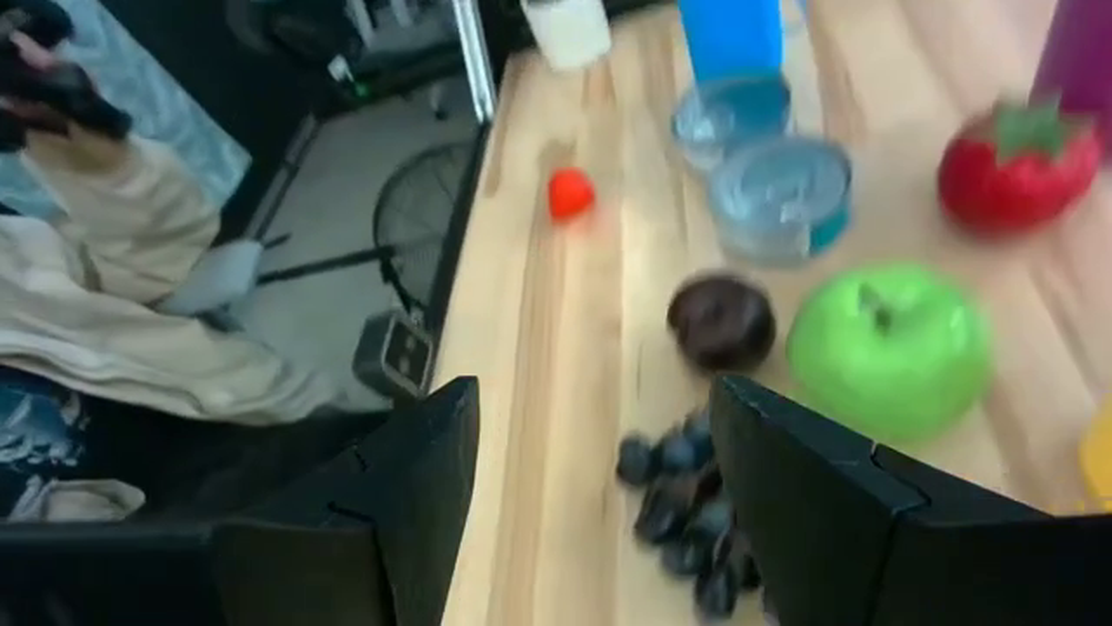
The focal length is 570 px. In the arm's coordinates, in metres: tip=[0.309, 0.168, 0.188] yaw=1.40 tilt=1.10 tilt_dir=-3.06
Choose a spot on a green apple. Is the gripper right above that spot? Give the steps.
Green apple: pixel (890, 346)
Going straight down, the gripper lands at: (769, 609)
Offset right in the picture ≈ 0.074 m
Offset up in the picture ≈ 0.077 m
Picture right, in the arm's axes = (cos(yaw), sin(yaw)) = (cos(1.40), sin(1.40)) = (0.170, 0.985)
Picture up, in the arm's axes = (-sin(yaw), cos(yaw)) = (-0.985, 0.170)
Move = offset right * picture right + offset up * picture up = 0.074 * (0.170, 0.985) + 0.077 * (-0.985, 0.170) = (-0.063, 0.086) m
Goal = tip + move = (0.309, 0.168) + (-0.063, 0.086) = (0.246, 0.254) m
Length of the move = sqrt((-0.063)^2 + 0.086^2) = 0.107 m
Lined up (within 0.02 m)? 0.107 >= 0.02, so no
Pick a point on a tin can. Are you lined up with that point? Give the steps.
Tin can: pixel (782, 179)
Going straight down, the gripper lands at: (769, 609)
Offset right in the picture ≈ 0.065 m
Offset up in the picture ≈ 0.231 m
Picture right, in the arm's axes = (cos(yaw), sin(yaw)) = (cos(1.40), sin(1.40)) = (0.170, 0.985)
Picture up, in the arm's axes = (-sin(yaw), cos(yaw)) = (-0.985, 0.170)
Move = offset right * picture right + offset up * picture up = 0.065 * (0.170, 0.985) + 0.231 * (-0.985, 0.170) = (-0.216, 0.103) m
Goal = tip + move = (0.309, 0.168) + (-0.216, 0.103) = (0.093, 0.271) m
Length of the move = sqrt((-0.216)^2 + 0.103^2) = 0.239 m
Lined up (within 0.02 m)? 0.239 >= 0.02, so no
